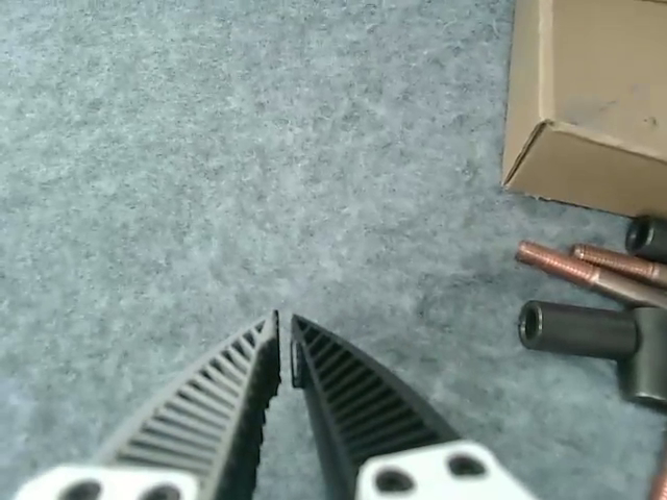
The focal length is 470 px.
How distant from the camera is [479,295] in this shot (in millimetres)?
178

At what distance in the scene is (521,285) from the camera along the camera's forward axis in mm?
179

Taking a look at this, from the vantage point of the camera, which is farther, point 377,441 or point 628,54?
point 628,54

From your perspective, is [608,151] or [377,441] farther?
[608,151]

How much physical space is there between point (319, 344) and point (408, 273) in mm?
76

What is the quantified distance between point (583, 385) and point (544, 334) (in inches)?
0.97

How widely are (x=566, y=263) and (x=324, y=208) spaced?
9.4 centimetres

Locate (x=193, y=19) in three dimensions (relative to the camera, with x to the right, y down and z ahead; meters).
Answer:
(-0.067, -0.115, 0.231)

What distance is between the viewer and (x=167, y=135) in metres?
0.207

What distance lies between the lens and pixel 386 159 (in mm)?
200

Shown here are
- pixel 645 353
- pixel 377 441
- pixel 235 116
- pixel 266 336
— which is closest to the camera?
pixel 377 441

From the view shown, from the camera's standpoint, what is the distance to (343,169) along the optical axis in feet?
0.648

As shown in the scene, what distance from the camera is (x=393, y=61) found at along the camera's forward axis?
0.221 m

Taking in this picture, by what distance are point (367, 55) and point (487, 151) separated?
0.237ft

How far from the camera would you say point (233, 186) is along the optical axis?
196mm

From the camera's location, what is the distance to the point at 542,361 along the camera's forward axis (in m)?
0.168

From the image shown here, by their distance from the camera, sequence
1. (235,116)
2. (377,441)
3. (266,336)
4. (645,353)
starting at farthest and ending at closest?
1. (235,116)
2. (645,353)
3. (266,336)
4. (377,441)

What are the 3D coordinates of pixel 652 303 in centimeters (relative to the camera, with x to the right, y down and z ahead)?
(11.5, 1.7, 16.8)

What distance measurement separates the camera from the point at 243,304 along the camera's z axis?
0.582 feet

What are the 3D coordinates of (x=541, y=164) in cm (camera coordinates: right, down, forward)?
(8.0, -3.5, 17.9)

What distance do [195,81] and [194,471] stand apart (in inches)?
7.30

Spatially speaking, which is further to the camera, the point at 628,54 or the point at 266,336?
the point at 628,54

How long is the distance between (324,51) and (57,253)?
0.146 metres
